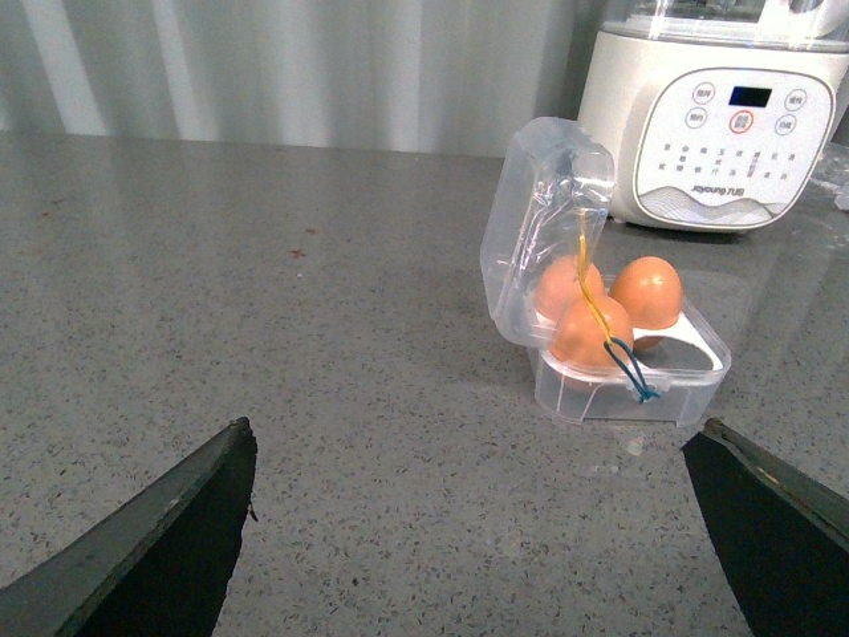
> To get my fingers lined up with the box seen at [625, 385], which way and how far do I move sideways?
About 9.0 cm right, I think.
> What's the camera's distance to the box seen at [625, 385]?
The depth is 25.9 cm.
